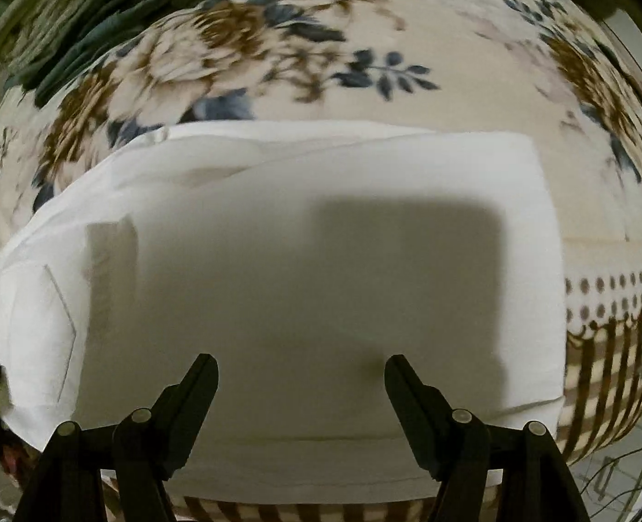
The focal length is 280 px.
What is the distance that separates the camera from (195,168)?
0.182 m

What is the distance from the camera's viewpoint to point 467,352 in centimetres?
13.1

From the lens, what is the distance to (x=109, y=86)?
234 millimetres

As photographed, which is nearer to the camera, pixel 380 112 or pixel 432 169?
pixel 432 169

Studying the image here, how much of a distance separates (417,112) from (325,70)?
0.086 meters

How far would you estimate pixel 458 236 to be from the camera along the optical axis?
0.136m

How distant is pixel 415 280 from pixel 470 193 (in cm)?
5.9

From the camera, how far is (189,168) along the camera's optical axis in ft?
0.599

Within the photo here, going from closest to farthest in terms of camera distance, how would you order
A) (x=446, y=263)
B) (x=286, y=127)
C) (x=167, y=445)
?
1. (x=167, y=445)
2. (x=446, y=263)
3. (x=286, y=127)

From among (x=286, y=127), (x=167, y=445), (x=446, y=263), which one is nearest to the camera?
(x=167, y=445)

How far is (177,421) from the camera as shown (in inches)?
2.57

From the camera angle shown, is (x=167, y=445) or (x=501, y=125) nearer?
(x=167, y=445)

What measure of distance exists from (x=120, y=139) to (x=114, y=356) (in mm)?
213

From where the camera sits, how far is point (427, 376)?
0.425 ft

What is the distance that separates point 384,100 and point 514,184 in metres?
0.118

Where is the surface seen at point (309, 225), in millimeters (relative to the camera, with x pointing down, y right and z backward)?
(-18, -6, -147)

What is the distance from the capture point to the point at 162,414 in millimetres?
64

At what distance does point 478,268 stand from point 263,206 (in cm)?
12.2

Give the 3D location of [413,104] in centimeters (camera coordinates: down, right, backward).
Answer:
(-12.5, 7.5, -19.1)

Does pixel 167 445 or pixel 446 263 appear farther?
pixel 446 263

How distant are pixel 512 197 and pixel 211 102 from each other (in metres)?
0.246

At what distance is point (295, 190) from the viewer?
0.492 ft

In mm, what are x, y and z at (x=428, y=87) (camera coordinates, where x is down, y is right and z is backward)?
(-146, 91, -192)
